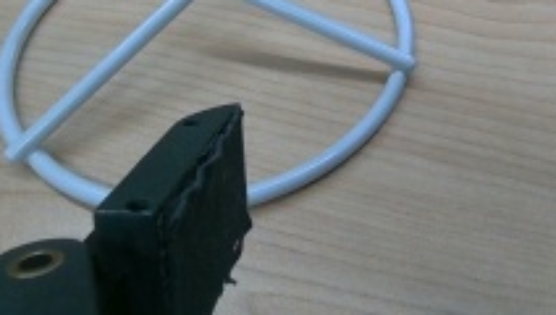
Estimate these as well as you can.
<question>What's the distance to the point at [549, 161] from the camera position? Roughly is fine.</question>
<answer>approx. 6 inches</answer>
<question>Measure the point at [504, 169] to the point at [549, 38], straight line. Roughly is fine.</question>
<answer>approx. 2 inches</answer>
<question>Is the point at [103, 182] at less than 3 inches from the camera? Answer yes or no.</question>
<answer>no</answer>
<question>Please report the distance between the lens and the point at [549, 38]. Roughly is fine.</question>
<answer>approx. 7 inches</answer>
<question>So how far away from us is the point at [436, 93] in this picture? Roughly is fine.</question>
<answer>approx. 7 inches</answer>
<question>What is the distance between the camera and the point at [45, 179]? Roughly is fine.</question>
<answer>approx. 7 inches</answer>
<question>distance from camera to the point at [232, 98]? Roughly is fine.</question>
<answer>approx. 7 inches</answer>
